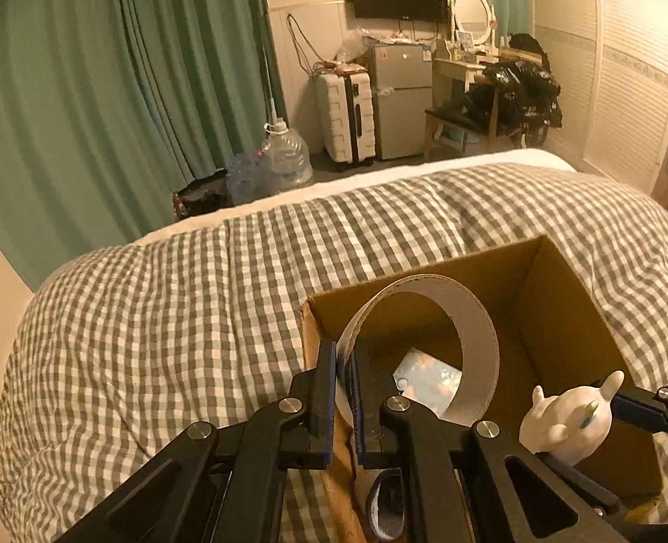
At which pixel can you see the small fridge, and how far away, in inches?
(401, 96), 61.9 in
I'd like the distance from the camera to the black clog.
black clog not found
